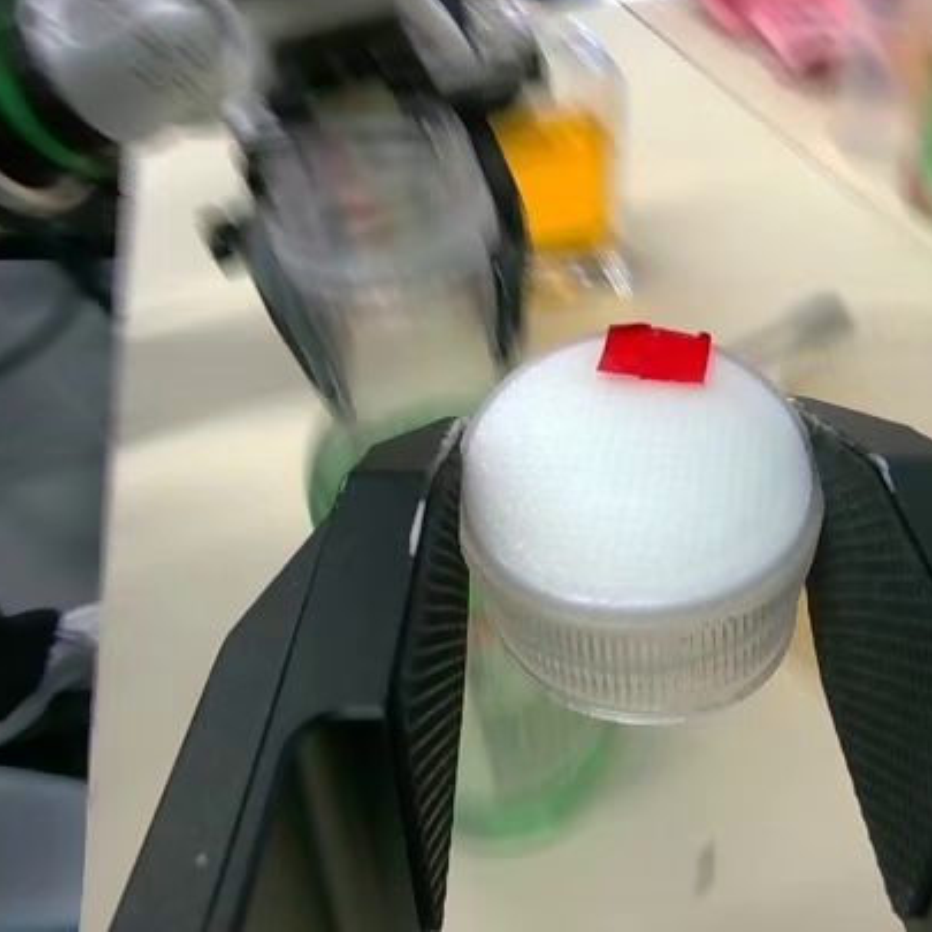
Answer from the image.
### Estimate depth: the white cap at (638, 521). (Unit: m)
Roughly 0.084 meters from the viewpoint.

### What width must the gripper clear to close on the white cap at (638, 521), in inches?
1.3 inches or so.

